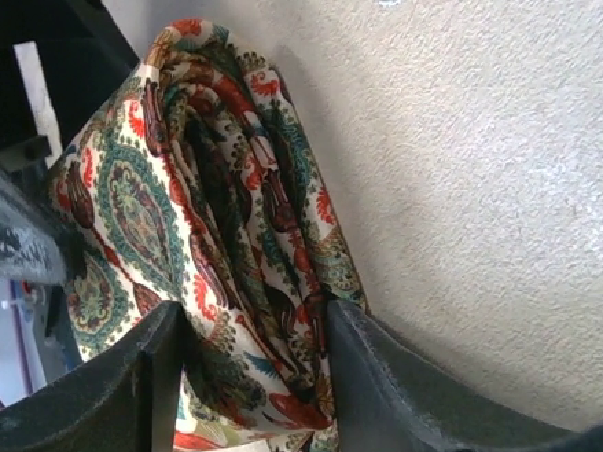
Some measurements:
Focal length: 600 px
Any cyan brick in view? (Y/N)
N.
